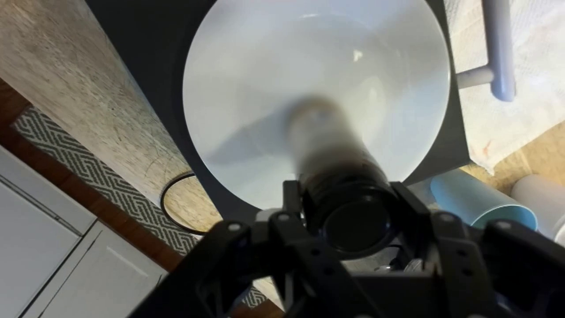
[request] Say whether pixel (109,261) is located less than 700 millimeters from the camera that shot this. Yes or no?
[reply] no
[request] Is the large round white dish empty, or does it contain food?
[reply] The large round white dish appears to be empty.
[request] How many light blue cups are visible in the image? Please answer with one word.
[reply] One
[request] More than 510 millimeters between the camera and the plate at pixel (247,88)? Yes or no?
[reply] no
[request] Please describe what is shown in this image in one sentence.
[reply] A black gripper holds a blurred cylindrical object over a round white dish on a dark mat or board, with a wooden worktop, cups, a patterned rug and white cabinetry around it.
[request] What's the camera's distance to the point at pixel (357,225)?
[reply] 145 millimeters
